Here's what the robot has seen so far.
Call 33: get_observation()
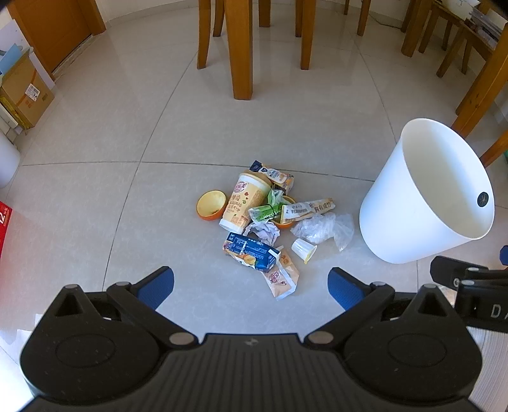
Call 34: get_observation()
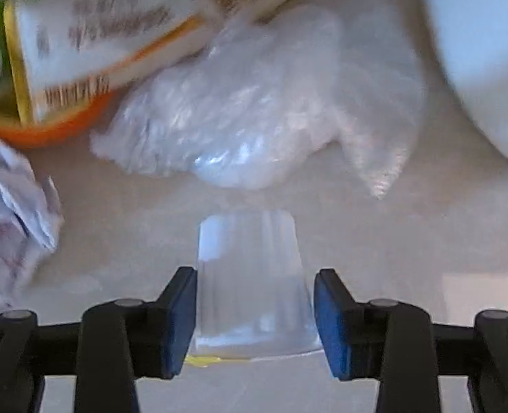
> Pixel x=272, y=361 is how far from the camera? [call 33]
About 4.4 centimeters.
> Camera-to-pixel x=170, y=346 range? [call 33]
About 4.8 centimeters.
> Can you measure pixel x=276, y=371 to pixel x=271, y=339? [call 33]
About 1.4 centimeters.
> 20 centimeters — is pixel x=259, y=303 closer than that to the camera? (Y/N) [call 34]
Y.
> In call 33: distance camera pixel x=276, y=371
About 4.0 centimeters.
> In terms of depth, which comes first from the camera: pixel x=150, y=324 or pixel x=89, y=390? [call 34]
Pixel x=89, y=390.
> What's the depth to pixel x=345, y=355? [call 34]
About 9.5 centimeters.
